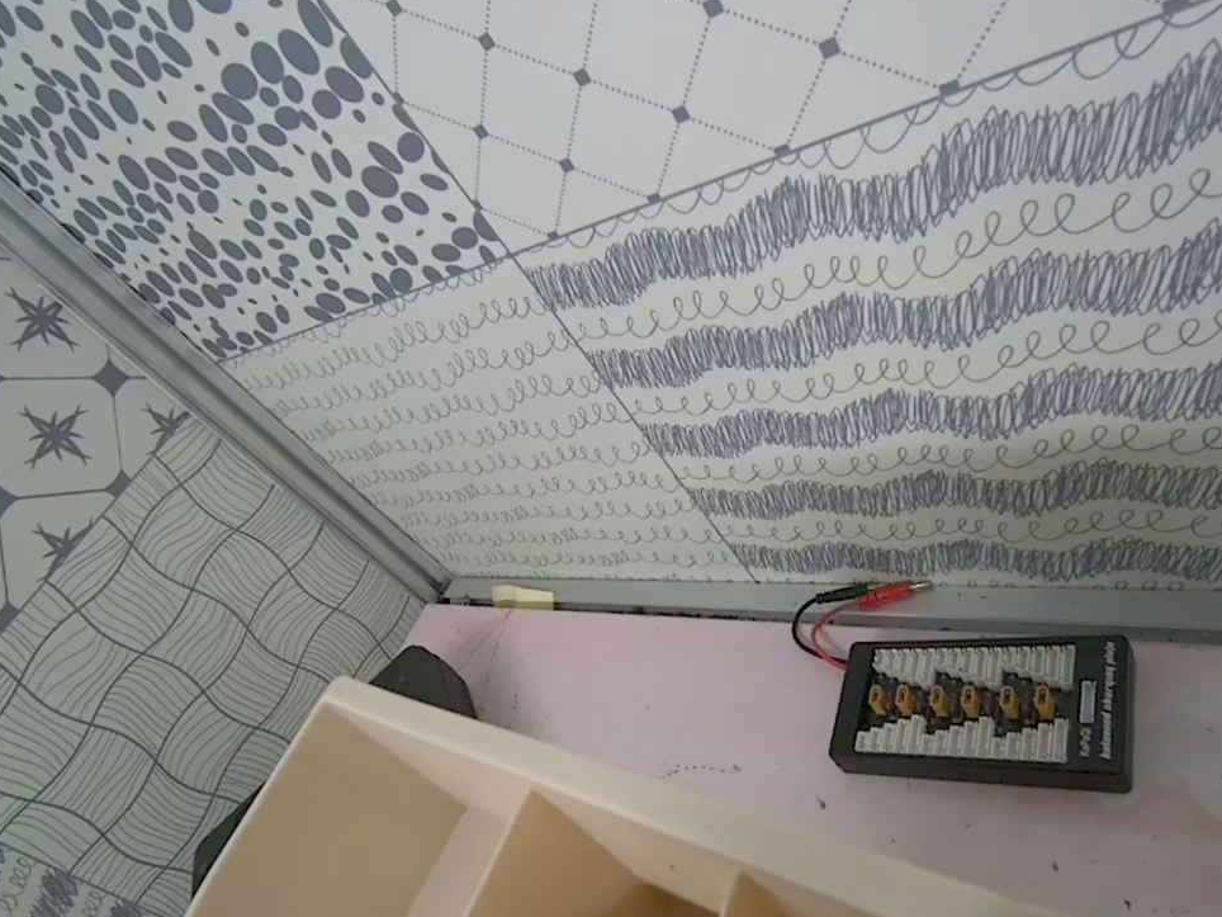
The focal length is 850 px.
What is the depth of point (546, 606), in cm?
72.9
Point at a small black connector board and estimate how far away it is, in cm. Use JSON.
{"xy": [976, 712], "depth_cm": 42.0}
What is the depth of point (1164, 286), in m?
0.31
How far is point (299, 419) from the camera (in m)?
0.72
